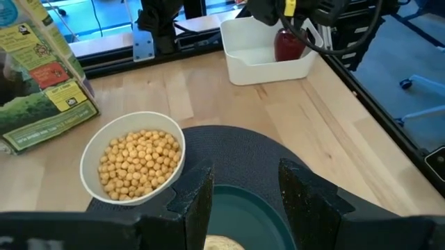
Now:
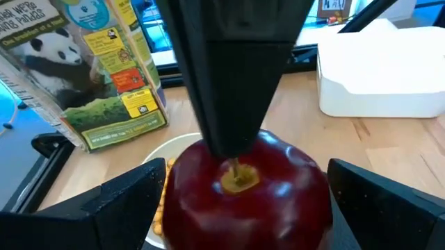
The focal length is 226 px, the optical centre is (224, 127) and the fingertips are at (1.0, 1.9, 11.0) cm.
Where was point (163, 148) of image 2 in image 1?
[99, 136]
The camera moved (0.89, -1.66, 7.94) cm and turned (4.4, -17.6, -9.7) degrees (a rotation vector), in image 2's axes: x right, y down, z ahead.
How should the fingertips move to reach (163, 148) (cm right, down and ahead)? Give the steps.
In image 1: (99, 136)
Lens distortion: small, but the parallax is too slight for a reliable depth
Estimated depth ≈ 31.6 cm
Right of the camera = (x - centre x) * depth / focal length = (163 - 224) * 31.6 / 226 = -8.5 cm
Down from the camera = (y - centre y) * depth / focal length = (148 - 127) * 31.6 / 226 = 2.9 cm
From the fingertips = (right, down, depth) - fingertips = (-8.5, 2.9, 31.6) - (1.0, 1.9, 11.0) = (-9.5, 1.0, 20.6) cm
Would closing now pinch that exact spot? no
